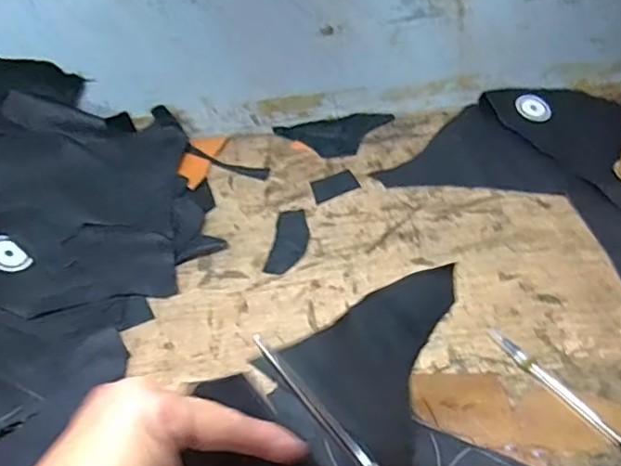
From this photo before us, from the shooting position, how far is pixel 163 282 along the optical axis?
0.575 metres

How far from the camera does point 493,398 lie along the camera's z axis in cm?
44.2

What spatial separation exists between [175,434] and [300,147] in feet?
1.697

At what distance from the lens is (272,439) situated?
0.241m

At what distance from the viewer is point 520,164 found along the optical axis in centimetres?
62.8

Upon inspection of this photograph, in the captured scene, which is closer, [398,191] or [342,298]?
[342,298]

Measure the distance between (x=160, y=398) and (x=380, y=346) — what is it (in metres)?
0.160

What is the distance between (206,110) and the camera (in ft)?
2.398

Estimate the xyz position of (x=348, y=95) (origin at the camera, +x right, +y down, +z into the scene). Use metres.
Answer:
(0.047, -0.166, 0.719)

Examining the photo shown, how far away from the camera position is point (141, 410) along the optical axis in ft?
0.688

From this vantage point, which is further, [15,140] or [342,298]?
[15,140]

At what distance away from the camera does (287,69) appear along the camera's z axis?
69.8 cm

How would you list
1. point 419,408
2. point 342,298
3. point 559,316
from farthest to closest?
1. point 342,298
2. point 559,316
3. point 419,408

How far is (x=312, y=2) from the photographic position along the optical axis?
2.108 feet

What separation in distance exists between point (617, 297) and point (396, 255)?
0.663ft

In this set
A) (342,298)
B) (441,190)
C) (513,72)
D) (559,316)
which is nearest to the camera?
(559,316)

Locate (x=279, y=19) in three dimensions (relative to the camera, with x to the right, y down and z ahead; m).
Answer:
(-0.032, -0.230, 0.657)

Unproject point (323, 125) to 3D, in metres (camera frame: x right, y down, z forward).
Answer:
(0.017, -0.131, 0.728)

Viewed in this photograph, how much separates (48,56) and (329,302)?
1.358 ft

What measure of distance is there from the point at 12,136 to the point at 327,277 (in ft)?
1.223

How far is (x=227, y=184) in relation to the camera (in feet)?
2.193

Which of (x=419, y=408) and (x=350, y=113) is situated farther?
(x=350, y=113)

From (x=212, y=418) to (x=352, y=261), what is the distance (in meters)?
0.350
